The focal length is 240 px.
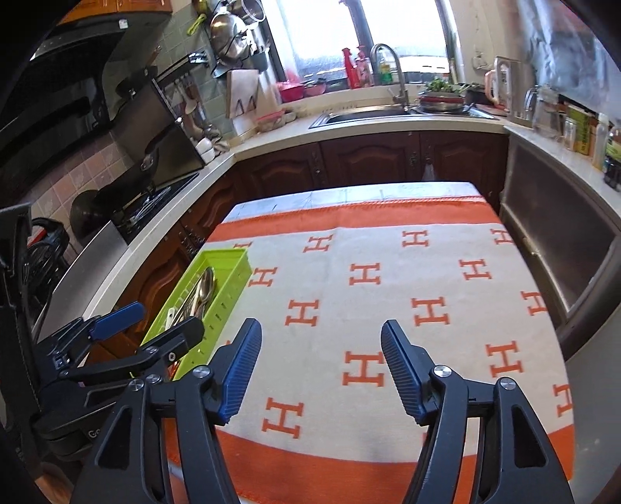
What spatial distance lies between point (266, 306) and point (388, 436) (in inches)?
9.86

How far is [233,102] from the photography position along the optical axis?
82.0 cm

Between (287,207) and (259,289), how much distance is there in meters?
0.266

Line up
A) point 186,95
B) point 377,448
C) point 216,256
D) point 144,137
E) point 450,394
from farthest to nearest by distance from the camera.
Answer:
point 186,95
point 144,137
point 216,256
point 377,448
point 450,394

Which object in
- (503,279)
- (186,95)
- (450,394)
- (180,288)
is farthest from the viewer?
(186,95)

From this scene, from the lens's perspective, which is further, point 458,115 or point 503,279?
point 458,115

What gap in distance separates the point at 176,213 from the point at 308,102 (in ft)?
3.282

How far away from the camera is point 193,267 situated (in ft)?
1.334

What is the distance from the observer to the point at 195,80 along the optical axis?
2.403 feet

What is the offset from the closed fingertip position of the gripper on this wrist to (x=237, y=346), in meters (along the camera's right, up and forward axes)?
(-0.037, 0.002, -0.035)

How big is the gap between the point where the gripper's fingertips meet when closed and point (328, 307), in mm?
200

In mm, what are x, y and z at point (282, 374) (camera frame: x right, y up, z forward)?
(-47, -132, 267)

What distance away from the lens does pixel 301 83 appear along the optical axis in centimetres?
108.2

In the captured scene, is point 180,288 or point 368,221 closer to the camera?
point 180,288

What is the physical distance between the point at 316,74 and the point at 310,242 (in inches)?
49.66

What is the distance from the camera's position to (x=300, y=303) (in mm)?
344

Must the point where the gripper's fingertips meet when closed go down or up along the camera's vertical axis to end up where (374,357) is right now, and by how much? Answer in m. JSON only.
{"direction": "down", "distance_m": 0.070}

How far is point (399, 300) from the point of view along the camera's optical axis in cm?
30.9

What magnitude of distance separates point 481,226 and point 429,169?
0.508m

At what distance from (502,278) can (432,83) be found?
3.046ft

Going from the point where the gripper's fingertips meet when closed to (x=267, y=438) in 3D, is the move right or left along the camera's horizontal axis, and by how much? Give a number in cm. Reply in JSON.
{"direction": "left", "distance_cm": 6.1}

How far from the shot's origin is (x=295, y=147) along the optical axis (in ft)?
2.631

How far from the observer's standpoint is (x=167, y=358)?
103 mm

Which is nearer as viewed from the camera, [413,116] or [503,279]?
[503,279]

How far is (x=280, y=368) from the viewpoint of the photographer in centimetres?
27.4

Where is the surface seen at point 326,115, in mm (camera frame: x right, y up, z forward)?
(25, 766, 1030)

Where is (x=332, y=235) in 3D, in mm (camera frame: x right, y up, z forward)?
(21, 59, 444)
